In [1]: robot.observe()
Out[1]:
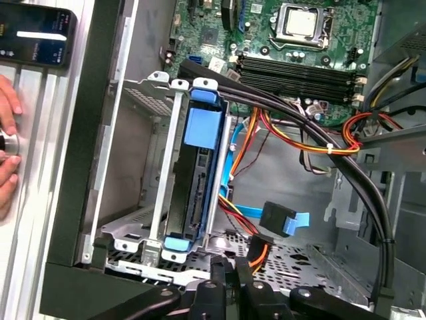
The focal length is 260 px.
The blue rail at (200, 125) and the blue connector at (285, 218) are 8.9 cm apart.
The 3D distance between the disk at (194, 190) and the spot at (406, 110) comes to 29.5 cm.
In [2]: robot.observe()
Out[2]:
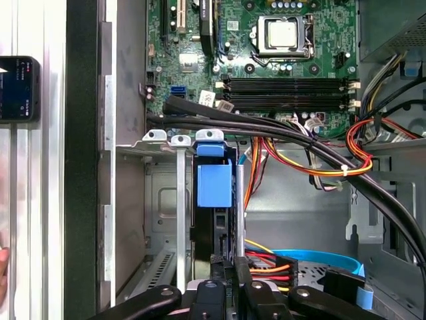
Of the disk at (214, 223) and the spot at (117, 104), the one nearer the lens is the disk at (214, 223).
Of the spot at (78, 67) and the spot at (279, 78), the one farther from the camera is the spot at (279, 78).
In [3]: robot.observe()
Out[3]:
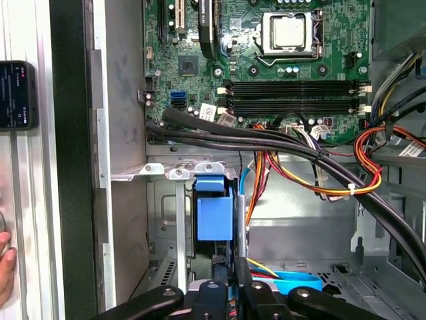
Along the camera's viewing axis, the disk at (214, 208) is 15.8 cm out.
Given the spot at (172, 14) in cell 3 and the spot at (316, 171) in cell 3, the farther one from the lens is the spot at (172, 14) in cell 3.
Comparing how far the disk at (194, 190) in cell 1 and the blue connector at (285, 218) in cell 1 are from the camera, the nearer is the blue connector.
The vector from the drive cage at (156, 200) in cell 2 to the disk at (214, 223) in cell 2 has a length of 16.6 cm.
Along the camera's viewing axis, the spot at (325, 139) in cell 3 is 29.3 cm out.
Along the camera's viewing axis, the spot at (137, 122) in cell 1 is 29.0 cm out.
